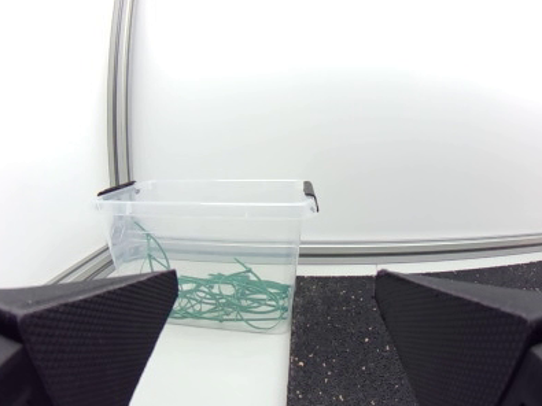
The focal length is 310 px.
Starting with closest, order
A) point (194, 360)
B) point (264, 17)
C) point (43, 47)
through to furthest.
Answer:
1. point (194, 360)
2. point (43, 47)
3. point (264, 17)

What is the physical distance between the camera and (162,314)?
0.301 feet

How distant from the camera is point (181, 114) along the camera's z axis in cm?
61.5

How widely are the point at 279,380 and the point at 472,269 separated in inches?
16.80

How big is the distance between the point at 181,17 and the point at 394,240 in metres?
0.666

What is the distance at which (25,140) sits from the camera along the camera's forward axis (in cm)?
35.3

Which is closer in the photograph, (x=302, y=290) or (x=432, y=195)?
(x=302, y=290)

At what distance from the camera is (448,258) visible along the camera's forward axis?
57.9 centimetres

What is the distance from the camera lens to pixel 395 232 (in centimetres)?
62.8

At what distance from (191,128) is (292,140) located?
212 millimetres

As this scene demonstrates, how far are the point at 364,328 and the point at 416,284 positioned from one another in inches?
12.75

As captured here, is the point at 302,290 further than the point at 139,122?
No

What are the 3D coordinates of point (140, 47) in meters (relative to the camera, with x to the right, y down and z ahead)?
(-0.293, -0.346, 0.590)

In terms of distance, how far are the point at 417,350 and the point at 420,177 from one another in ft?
1.965

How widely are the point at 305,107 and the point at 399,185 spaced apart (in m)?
0.253

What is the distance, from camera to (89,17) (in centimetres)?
45.6

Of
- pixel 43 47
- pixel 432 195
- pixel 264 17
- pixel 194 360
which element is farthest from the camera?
pixel 432 195

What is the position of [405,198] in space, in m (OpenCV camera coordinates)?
(0.282, -0.009, 0.611)

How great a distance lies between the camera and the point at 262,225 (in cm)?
33.0

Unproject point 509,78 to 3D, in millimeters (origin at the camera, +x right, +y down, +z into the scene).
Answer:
(558, -287, 526)

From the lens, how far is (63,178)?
0.452 m

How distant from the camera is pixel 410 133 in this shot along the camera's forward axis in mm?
582
